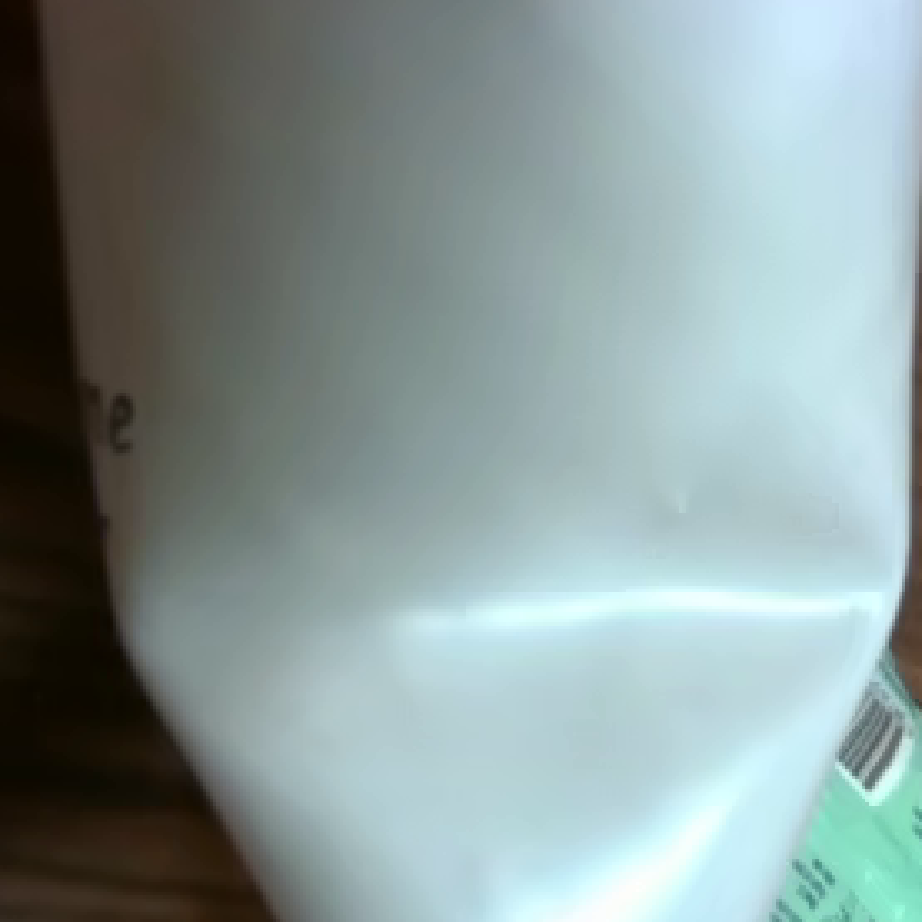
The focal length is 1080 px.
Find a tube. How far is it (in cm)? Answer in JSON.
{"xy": [474, 454], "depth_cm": 6.1}
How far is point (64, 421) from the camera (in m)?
0.113
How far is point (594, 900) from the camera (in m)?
0.062
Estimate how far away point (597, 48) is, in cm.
6.0
